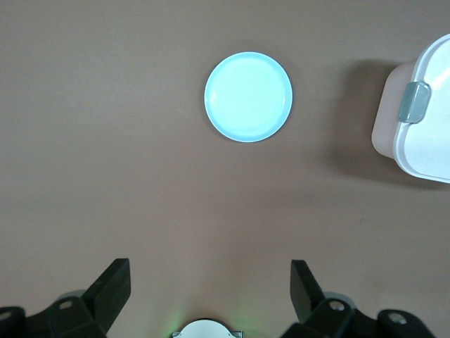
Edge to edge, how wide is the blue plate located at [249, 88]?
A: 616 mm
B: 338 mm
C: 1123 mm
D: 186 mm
D
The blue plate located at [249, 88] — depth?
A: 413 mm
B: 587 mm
B
